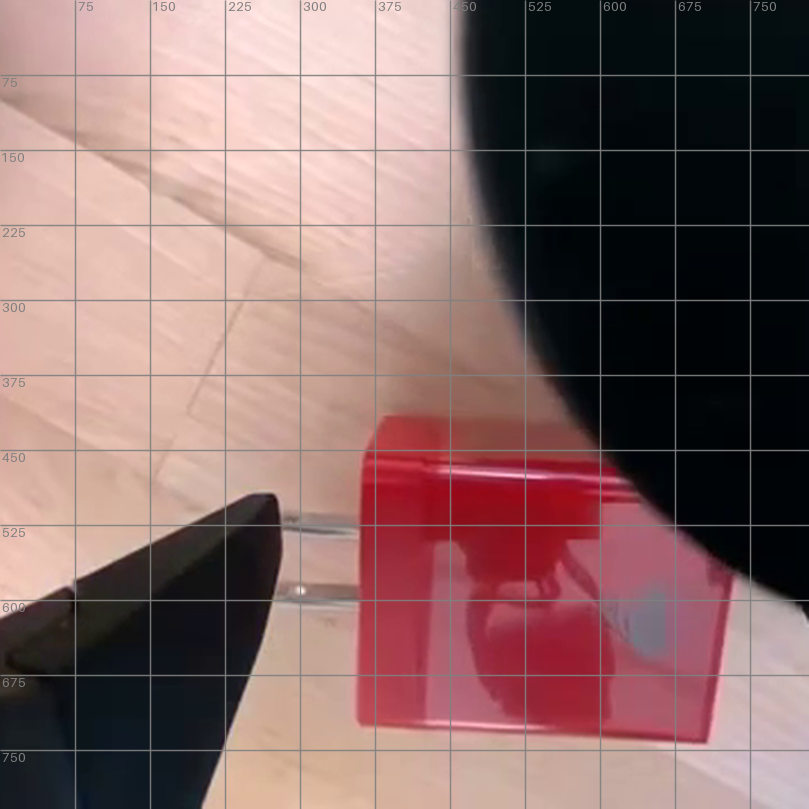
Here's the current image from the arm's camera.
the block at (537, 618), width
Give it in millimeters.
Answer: 55 mm.
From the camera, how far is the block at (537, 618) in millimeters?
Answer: 109 mm.
